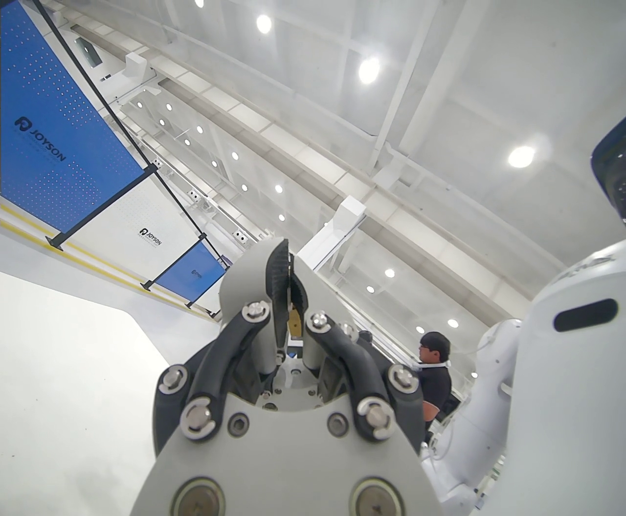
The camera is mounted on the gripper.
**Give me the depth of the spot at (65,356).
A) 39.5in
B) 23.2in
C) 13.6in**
C) 13.6in

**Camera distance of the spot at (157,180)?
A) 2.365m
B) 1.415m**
A) 2.365m

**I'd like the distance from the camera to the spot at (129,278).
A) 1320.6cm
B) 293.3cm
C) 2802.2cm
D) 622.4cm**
B) 293.3cm

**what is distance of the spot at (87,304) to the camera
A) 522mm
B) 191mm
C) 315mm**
A) 522mm

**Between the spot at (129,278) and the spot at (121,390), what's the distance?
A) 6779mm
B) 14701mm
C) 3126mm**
C) 3126mm

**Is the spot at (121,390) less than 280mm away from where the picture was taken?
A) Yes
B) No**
B) No

